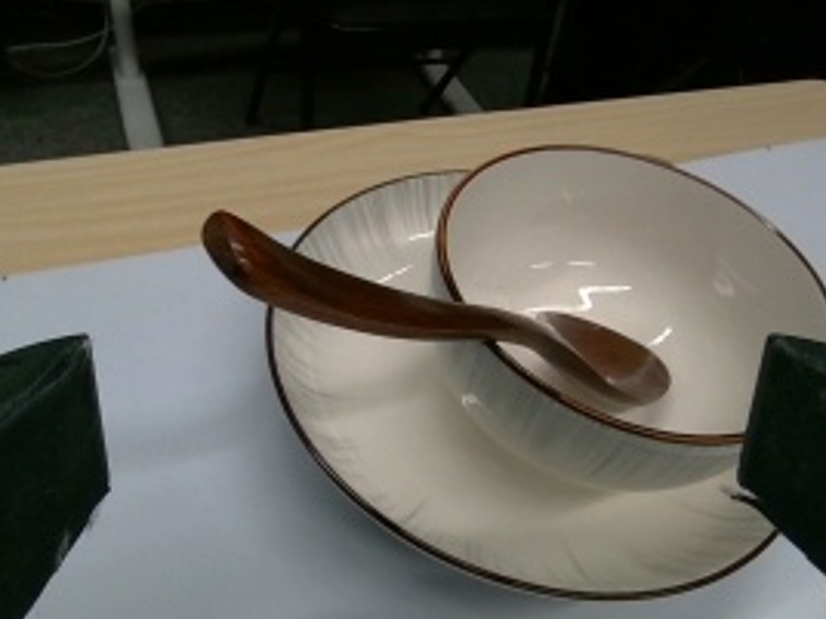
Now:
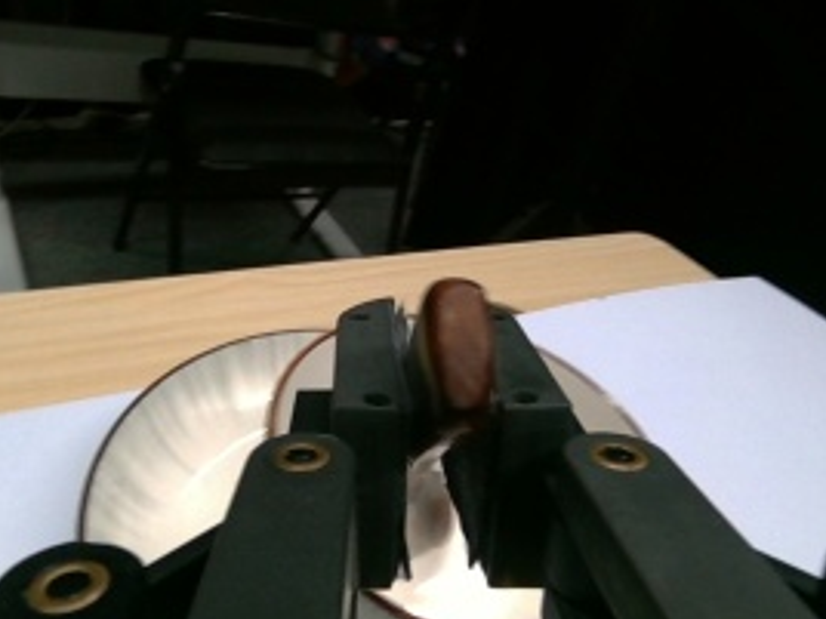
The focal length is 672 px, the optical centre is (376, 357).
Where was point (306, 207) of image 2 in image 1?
[436, 75]
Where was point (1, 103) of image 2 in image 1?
out of view
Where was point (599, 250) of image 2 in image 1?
[769, 99]
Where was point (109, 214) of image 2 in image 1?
[241, 87]
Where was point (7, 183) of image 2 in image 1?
[144, 59]
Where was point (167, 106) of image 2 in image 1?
out of view
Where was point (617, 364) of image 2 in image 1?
[782, 216]
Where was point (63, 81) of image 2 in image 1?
out of view
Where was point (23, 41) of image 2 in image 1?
out of view
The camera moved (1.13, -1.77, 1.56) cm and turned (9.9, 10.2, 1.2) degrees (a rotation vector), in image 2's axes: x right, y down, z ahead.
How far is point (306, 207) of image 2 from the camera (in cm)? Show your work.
Same point in image 1: (436, 75)
Lens distortion: small
Corrected for the turn = (436, 75) rotated by (-9.9, -10.2, -1.2) degrees = (311, 204)
Parallax in x = 311 - 306 = 5 px, too small to triangulate
Depth ≈ 172.4 cm
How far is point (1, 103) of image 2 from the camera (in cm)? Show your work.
Same point in image 1: out of view, so can't triangulate
Depth ≈ 143.3 cm
